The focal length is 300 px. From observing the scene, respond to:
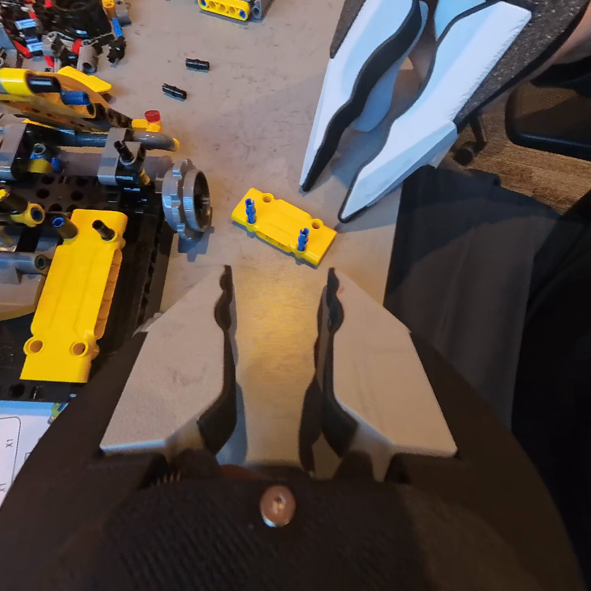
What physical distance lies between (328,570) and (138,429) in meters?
0.04

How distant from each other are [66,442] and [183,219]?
10.5 cm

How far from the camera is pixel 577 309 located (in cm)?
21.9

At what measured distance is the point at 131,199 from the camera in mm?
146

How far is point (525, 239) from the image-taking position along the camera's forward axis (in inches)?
10.86

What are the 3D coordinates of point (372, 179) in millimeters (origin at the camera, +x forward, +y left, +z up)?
(153, -37, 58)

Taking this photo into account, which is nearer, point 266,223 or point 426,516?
point 426,516

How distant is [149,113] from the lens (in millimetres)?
158

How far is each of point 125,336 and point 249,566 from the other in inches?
4.37

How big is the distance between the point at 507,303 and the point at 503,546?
245 mm

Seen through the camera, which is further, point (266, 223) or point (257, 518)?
point (266, 223)

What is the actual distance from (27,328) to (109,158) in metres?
0.08

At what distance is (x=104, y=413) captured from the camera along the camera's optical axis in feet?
0.22

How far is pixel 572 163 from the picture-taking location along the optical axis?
3.586 feet

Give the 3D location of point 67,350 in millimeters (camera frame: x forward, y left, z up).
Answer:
(108, 87, -21)

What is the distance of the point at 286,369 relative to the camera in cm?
15.1

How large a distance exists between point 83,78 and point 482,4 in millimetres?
225

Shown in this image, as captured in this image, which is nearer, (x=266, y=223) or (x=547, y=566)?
(x=547, y=566)

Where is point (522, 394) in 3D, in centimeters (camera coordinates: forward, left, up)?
(21.9, -15.7, -7.0)

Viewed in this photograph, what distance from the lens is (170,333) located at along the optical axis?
90 mm

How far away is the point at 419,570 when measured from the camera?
44 millimetres
